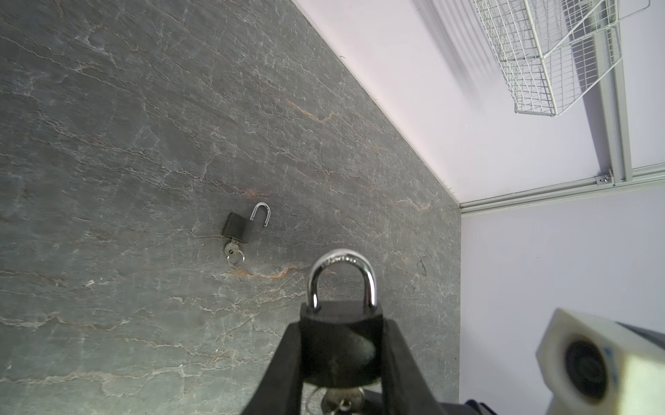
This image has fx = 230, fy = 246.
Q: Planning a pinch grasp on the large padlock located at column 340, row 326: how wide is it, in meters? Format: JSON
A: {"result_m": 0.031}
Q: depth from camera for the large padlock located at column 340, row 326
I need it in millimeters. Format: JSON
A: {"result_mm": 85}
